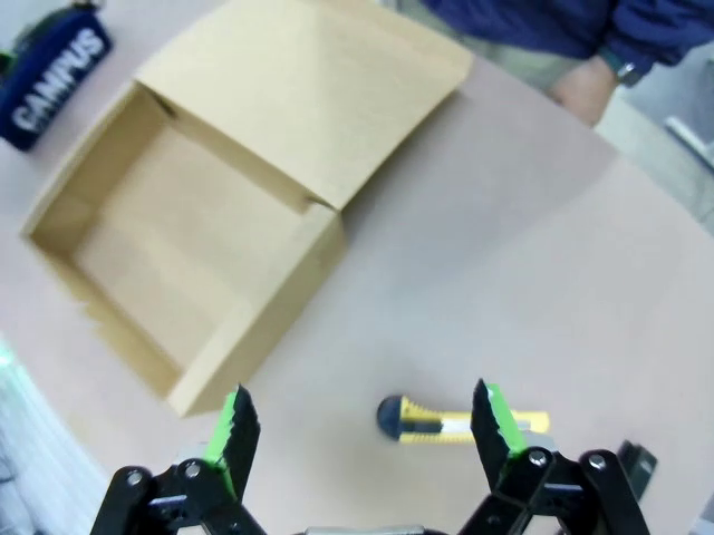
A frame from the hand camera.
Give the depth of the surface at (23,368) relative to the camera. 34.8 cm
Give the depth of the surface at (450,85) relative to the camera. 29.9 cm
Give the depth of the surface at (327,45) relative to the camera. 30.7 cm
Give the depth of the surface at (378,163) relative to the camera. 27.3 cm
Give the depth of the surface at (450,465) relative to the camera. 30.5 cm
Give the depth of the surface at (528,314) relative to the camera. 32.6 cm
